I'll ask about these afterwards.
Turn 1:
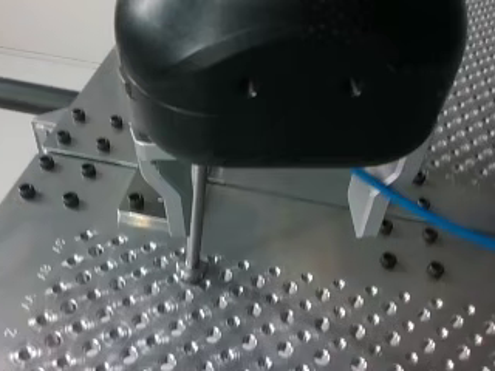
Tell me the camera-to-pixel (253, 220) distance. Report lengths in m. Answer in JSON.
{"value_m": 0.322}
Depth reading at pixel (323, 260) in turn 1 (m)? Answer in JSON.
{"value_m": 0.304}
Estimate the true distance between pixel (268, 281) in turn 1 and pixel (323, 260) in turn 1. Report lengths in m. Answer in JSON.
{"value_m": 0.042}
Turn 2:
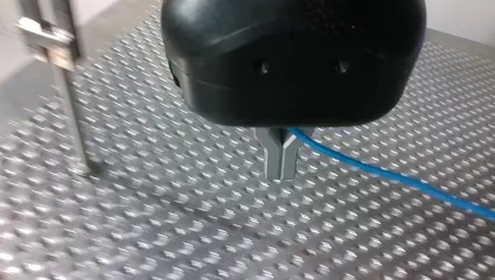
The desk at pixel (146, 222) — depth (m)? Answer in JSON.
{"value_m": 0.272}
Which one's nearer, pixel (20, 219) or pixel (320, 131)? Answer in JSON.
{"value": "pixel (20, 219)"}
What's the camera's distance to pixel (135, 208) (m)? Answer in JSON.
{"value_m": 0.279}
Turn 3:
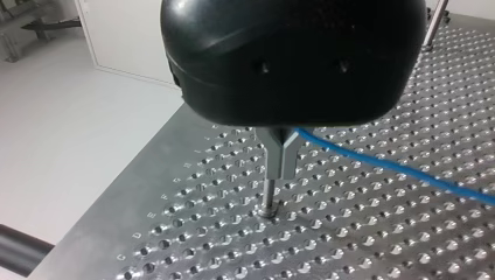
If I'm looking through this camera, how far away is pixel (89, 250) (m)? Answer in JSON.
{"value_m": 0.259}
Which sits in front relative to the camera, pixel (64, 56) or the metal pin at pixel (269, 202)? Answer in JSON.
{"value": "metal pin at pixel (269, 202)"}
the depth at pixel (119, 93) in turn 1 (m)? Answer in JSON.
{"value_m": 0.411}
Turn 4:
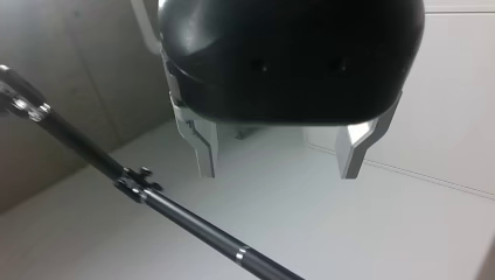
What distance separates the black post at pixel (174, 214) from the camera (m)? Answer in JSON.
{"value_m": 0.601}
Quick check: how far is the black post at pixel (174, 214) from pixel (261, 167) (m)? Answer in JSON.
{"value_m": 1.302}
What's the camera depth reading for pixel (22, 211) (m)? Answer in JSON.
{"value_m": 1.927}
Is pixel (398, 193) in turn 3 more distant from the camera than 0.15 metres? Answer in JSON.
{"value": true}
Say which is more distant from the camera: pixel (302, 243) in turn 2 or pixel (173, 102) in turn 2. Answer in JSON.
{"value": "pixel (173, 102) in turn 2"}
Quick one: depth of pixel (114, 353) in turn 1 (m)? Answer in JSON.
{"value_m": 0.242}
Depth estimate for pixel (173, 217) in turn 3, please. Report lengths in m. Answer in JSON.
{"value_m": 0.283}
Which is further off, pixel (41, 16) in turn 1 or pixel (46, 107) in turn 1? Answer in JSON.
{"value": "pixel (41, 16) in turn 1"}
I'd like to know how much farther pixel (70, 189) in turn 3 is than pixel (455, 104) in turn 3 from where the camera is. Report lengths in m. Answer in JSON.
{"value_m": 0.792}
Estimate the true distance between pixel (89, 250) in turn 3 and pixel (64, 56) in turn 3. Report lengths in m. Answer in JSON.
{"value_m": 1.854}
